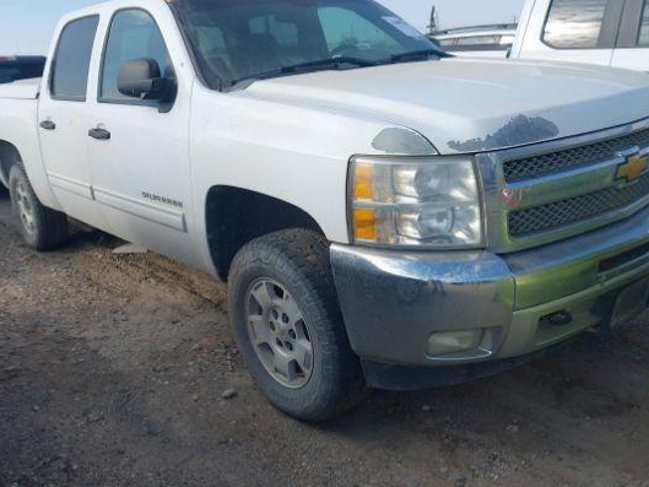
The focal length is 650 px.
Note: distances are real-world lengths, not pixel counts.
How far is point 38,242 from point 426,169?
14.0 ft

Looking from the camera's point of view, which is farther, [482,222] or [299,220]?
[299,220]

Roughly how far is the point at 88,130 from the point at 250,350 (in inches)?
69.6

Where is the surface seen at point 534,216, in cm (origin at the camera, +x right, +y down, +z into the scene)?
(74, -10, 232)

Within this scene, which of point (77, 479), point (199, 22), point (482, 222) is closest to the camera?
point (482, 222)

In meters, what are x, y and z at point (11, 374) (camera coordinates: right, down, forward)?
(-1.68, 0.70, 3.46)

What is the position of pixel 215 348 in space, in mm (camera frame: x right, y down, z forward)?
(-610, 589, 3634)

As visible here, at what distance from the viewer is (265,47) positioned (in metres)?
3.36

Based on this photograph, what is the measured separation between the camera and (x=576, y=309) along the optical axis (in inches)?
93.7

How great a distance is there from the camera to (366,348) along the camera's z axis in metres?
2.41

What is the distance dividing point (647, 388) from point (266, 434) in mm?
1755

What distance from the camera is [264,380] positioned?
3.04 meters

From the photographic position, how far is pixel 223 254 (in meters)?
3.23

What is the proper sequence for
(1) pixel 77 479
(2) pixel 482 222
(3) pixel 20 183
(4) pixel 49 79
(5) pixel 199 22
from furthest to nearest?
(3) pixel 20 183
(4) pixel 49 79
(5) pixel 199 22
(1) pixel 77 479
(2) pixel 482 222

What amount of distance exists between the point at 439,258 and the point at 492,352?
1.26 feet

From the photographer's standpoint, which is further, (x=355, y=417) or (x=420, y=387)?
(x=355, y=417)

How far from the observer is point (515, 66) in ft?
10.3

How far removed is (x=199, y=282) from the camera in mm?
4626

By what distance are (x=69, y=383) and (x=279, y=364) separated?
121 cm

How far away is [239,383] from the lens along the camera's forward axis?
10.8 feet

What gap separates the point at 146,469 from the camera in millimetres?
2674

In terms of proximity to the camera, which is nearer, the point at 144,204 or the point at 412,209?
the point at 412,209

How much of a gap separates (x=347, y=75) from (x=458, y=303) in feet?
4.46
